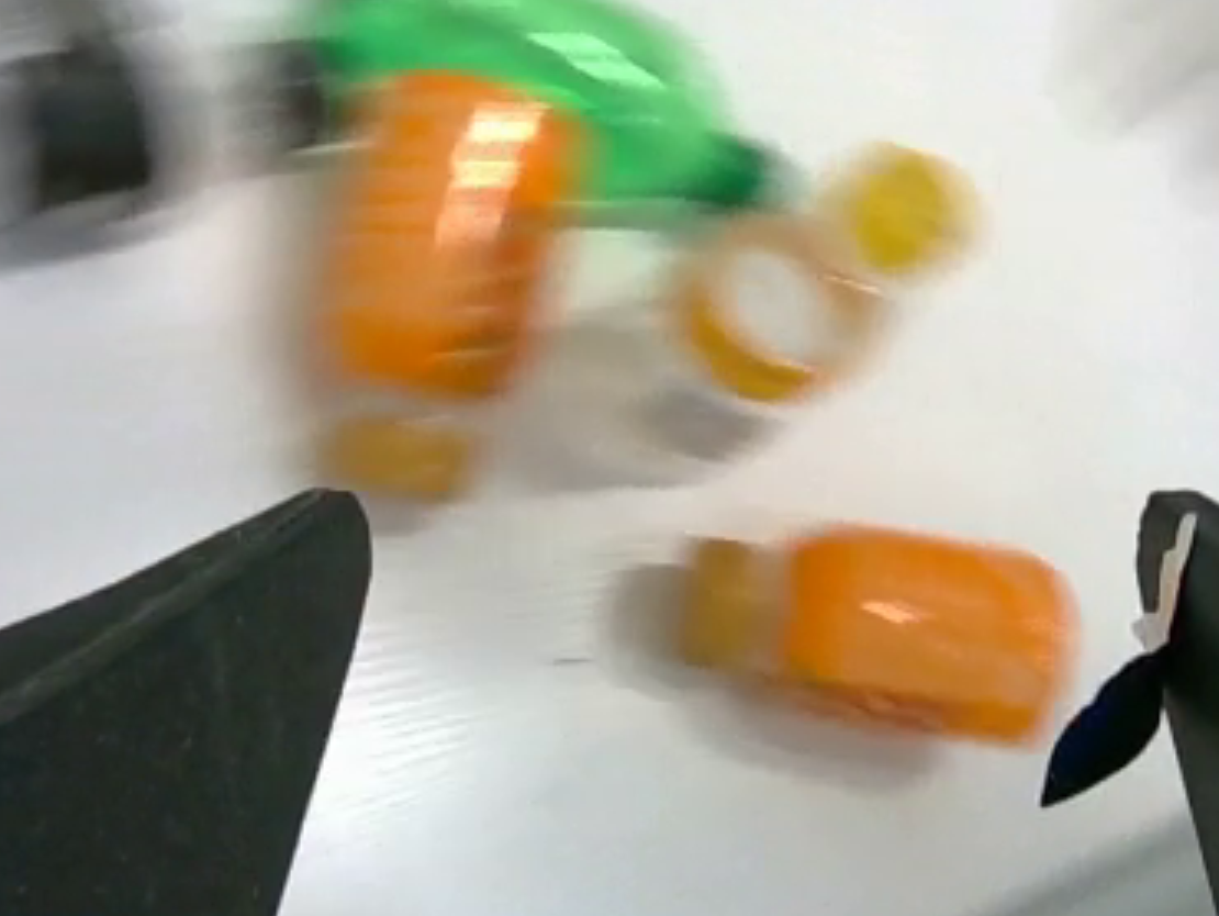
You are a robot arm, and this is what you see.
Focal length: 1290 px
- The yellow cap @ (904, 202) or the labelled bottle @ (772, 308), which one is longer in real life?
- the labelled bottle
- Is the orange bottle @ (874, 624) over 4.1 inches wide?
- no
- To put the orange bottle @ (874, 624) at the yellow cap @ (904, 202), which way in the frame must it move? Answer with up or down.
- up
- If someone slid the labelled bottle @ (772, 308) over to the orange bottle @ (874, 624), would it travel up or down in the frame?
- down
